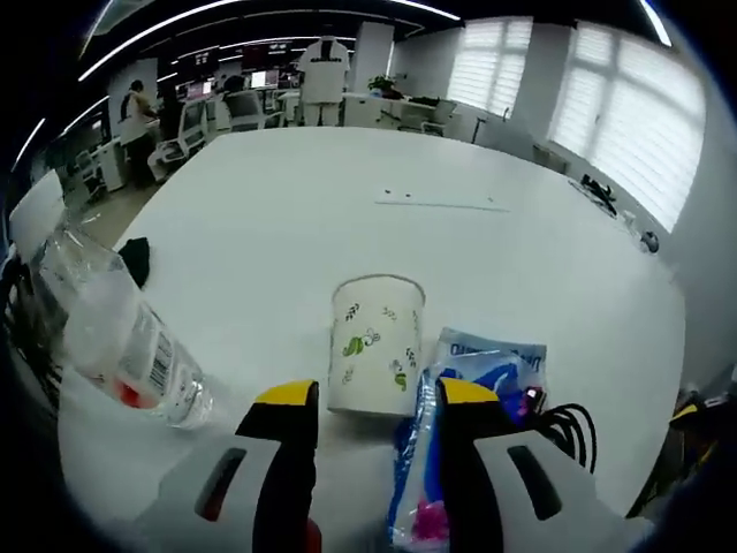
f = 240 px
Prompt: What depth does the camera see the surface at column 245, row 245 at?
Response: 257 mm

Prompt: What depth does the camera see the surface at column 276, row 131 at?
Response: 668 mm

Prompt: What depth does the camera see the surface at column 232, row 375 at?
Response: 154 mm

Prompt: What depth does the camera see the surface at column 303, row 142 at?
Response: 580 mm

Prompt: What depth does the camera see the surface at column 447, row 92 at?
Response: 3233 mm

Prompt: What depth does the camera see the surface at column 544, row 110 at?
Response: 1794 mm

